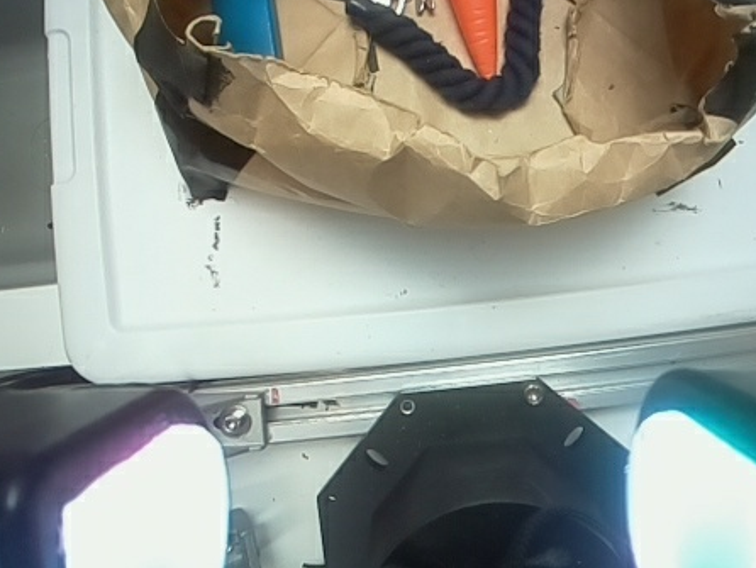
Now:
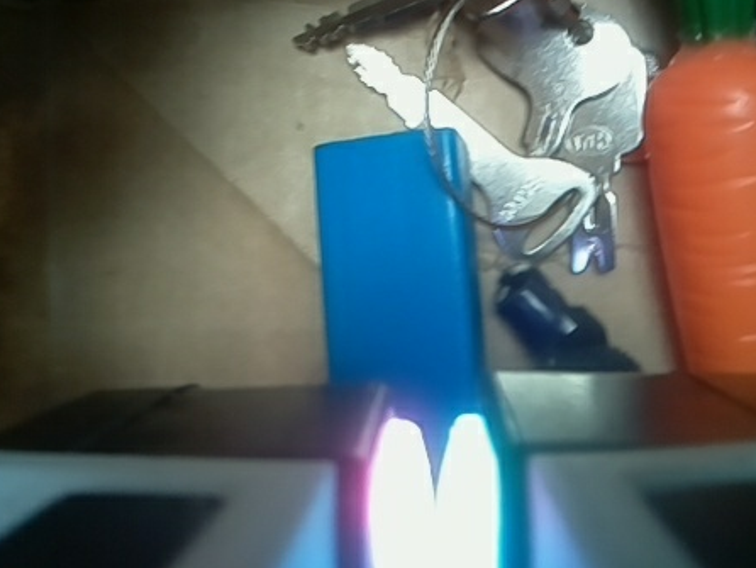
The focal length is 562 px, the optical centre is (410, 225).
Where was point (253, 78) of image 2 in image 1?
out of view
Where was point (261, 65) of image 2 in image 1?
out of view
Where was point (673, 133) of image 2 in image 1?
out of view
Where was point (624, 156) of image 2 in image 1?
out of view
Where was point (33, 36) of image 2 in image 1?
out of view
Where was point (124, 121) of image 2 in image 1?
out of view
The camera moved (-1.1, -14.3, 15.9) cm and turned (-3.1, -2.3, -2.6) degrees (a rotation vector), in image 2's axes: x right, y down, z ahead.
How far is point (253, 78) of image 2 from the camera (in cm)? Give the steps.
Match in image 1: out of view, so can't triangulate
Depth ≈ 12.9 cm
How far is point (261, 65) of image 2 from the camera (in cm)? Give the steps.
Match in image 1: out of view, so can't triangulate
Depth ≈ 12.9 cm
